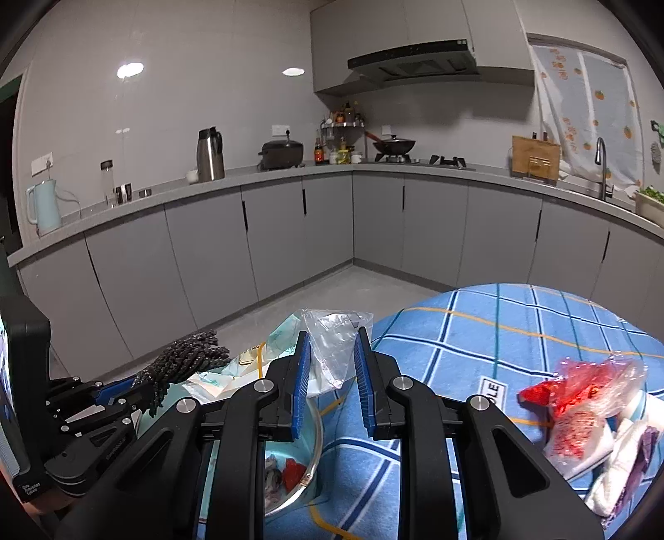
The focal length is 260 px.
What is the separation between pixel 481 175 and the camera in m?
1.092

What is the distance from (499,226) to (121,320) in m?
1.915

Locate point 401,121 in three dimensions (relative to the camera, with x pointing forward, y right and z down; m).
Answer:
(1.810, 0.605, -1.260)

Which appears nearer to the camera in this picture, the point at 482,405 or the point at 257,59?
the point at 482,405

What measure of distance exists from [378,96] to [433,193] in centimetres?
121.2

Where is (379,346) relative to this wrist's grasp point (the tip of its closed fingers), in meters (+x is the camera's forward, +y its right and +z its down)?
(0.180, 0.063, 0.057)

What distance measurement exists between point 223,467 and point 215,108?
75.99 inches

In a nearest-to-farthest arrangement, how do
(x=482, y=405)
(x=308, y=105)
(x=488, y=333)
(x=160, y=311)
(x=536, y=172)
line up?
1. (x=482, y=405)
2. (x=488, y=333)
3. (x=160, y=311)
4. (x=536, y=172)
5. (x=308, y=105)

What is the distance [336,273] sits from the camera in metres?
1.903

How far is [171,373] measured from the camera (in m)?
0.179

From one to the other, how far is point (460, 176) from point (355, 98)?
4.783 feet

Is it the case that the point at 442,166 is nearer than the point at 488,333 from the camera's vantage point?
No

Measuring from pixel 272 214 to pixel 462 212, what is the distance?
105.2cm

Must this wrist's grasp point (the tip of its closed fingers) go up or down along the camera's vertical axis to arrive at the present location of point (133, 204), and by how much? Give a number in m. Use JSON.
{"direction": "up", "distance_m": 0.311}

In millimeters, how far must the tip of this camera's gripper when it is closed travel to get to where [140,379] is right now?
193

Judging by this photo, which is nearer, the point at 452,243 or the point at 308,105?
the point at 452,243

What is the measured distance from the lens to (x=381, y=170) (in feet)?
5.038

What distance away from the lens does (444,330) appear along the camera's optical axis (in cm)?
31.5

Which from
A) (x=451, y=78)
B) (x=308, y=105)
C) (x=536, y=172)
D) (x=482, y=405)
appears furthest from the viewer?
(x=308, y=105)

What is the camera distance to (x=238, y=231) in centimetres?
122.0

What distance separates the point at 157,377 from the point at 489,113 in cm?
211.3

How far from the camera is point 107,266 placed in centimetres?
77.6

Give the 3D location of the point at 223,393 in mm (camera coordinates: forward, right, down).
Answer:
(130, -62, 71)

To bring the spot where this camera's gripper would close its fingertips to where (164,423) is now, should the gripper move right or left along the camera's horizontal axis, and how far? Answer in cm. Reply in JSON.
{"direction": "left", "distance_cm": 5.0}

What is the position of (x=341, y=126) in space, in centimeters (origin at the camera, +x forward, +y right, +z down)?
(198.0, 11.6, -127.6)

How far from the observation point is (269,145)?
4.995 feet

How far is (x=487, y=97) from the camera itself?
1253 mm
